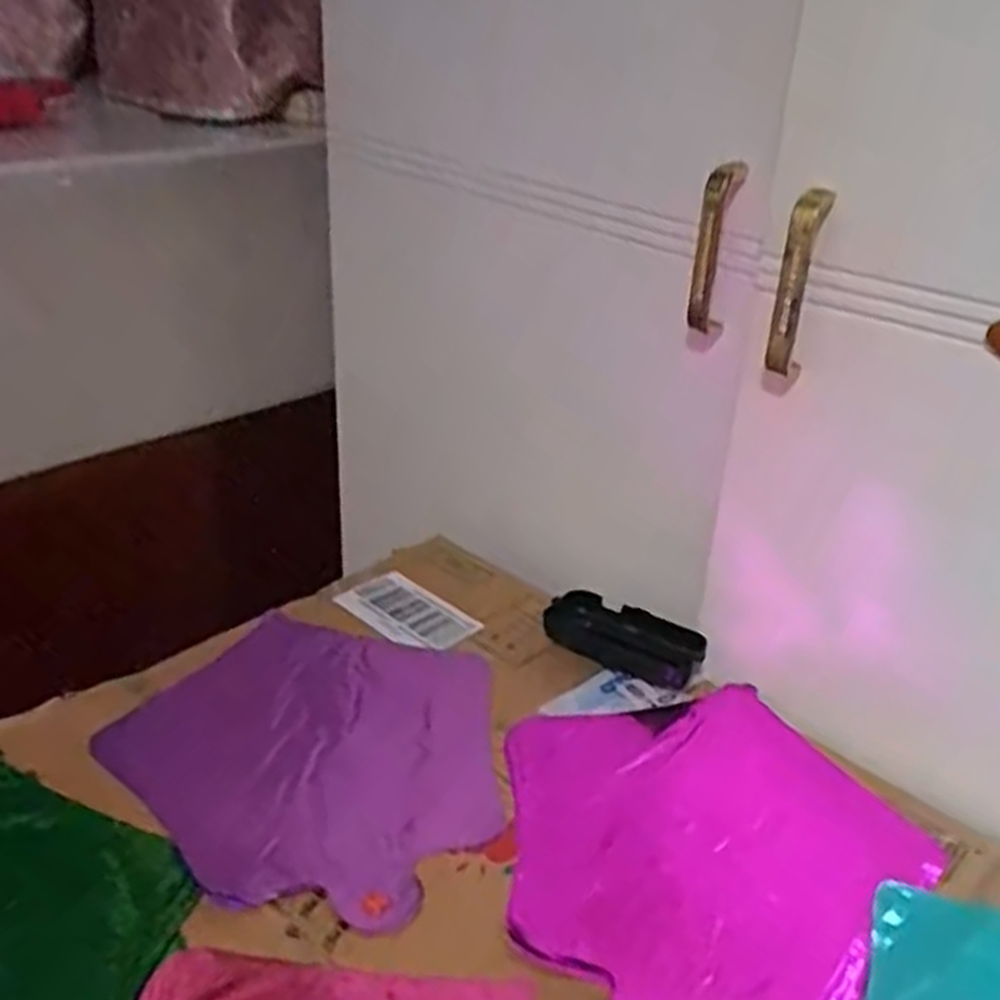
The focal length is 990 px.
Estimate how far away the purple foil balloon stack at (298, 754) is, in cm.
57.6
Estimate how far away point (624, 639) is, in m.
0.666
